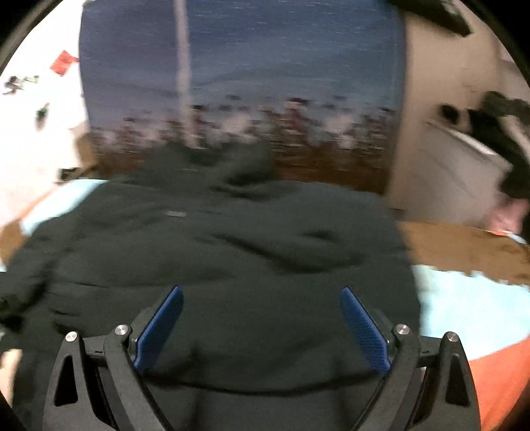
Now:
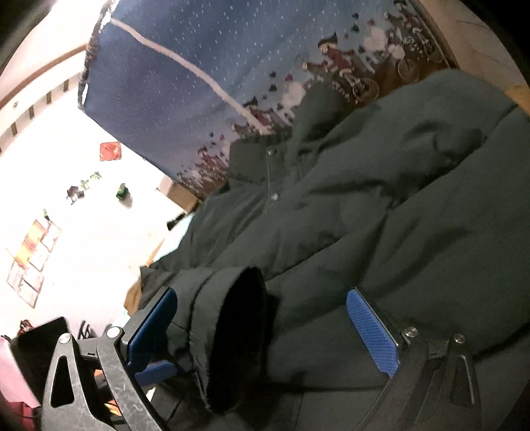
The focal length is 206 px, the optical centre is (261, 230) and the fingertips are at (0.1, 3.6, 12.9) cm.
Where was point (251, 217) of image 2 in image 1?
[149, 220]
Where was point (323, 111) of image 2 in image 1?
[257, 169]
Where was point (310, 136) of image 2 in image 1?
[232, 180]
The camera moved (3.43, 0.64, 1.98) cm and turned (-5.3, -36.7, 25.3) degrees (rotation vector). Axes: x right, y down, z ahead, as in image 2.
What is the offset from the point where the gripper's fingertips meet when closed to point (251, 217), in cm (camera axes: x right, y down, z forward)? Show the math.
Same point in image 1: (149, 220)
Lens distortion: too large to triangulate
Depth by eye ≈ 26.6 cm
Right of the camera = (x − centre x) × depth ÷ focal length = (251 − 261) × 26.6 ÷ 206 = -1.3 cm
Down from the camera = (y − centre y) × depth ÷ focal length = (217 − 230) × 26.6 ÷ 206 = -1.7 cm
Offset = (right, down, depth) − fingertips = (-1.3, -1.7, 26.6) − (0.1, 3.6, 12.9) = (-1.4, -5.3, 13.7) cm
Between the fingers? no
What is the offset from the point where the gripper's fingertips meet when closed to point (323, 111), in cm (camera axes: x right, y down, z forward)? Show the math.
Same point in image 1: (257, 169)
Lens distortion: too large to triangulate
Depth by eye ≈ 22.9 cm
Right of the camera ≈ 8.1 cm
Down from the camera ≈ -15.7 cm
Offset = (right, down, depth) − fingertips = (8.1, -15.7, 22.9) − (0.1, 3.6, 12.9) = (8.0, -19.3, 10.0) cm
Between the fingers? no
